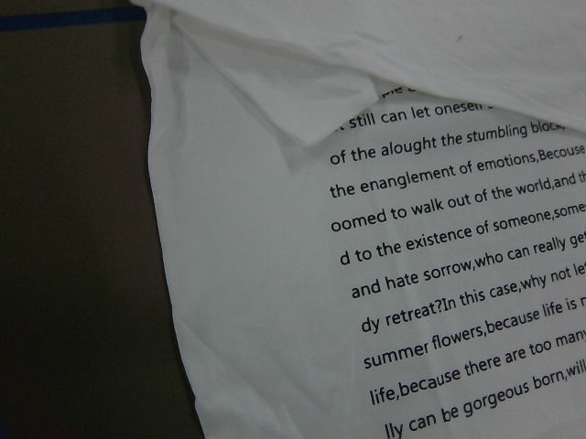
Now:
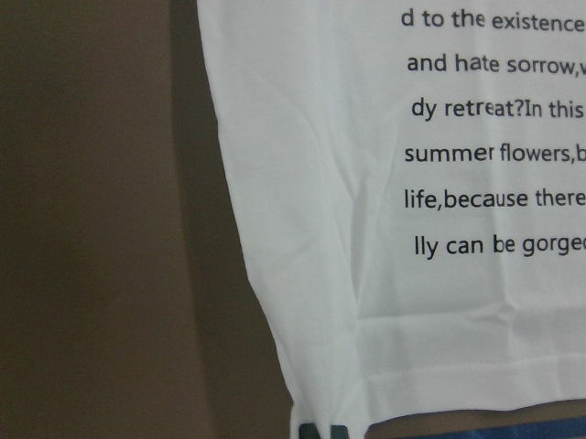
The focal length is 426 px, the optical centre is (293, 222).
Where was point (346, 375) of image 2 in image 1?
out of view
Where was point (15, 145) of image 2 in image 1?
[33, 367]
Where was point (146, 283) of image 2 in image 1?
out of view
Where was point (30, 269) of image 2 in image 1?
out of view
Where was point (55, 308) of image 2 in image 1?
out of view
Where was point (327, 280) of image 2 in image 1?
out of view
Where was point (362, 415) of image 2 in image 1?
out of view
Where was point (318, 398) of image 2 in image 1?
out of view
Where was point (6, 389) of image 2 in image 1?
out of view
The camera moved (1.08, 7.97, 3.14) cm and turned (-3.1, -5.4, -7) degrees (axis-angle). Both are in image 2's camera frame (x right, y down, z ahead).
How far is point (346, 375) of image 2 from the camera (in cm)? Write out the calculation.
Match in image 1: out of view, so can't triangulate
Estimated depth ≈ 16.7 cm
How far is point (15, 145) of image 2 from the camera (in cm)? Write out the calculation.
Match in image 1: (33, 367)
Lens distortion: small
Corrected for the turn = (33, 367) rotated by (3.1, 5.4, 7) degrees = (75, 307)
Parallax in y = 307 − 145 = 162 px
Pixels from centre = 307 − 222 = 85 px
Depth = (focal length × move down − pixels from centre × move ahead) / parallax = (426 × 7.97 − 85 × 3.14) / 162 = (3395.22 − 266.9) / 162 = 3128.32 / 162 = 19.3 cm
